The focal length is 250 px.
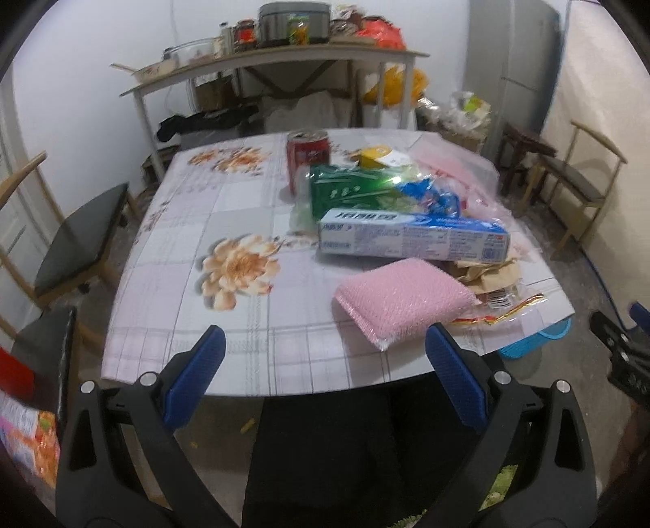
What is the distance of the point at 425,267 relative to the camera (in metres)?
0.221

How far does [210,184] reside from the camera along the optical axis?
410mm

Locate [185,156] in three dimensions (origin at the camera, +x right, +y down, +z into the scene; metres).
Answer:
(-0.376, -0.271, 0.546)

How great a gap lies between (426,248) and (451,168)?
0.546ft

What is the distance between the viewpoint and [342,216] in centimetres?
26.0

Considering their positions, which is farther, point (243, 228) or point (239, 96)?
point (239, 96)

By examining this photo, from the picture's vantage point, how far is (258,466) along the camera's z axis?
0.530 ft

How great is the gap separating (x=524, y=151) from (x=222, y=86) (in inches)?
77.21

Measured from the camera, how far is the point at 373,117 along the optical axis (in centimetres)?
149.6

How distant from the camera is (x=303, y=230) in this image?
0.313 m

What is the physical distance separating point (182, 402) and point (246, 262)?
22.2cm

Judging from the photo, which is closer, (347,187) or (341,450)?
(341,450)

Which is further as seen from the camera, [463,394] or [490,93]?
[490,93]

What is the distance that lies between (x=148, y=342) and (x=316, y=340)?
17.3 cm

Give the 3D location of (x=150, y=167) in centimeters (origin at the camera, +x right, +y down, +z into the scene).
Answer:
(-119.5, -61.4, 129.8)

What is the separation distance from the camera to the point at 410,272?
21.4 centimetres

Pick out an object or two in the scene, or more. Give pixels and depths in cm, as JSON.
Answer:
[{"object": "red can", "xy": [307, 154], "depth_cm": 30.9}, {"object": "floral table", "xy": [211, 211], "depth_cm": 34.9}, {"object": "green packet", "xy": [349, 189], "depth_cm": 28.3}, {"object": "blue-white toothpaste box", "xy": [410, 239], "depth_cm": 23.4}, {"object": "cluttered shelf table", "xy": [276, 54], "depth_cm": 61.8}]

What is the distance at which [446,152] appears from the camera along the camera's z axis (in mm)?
319
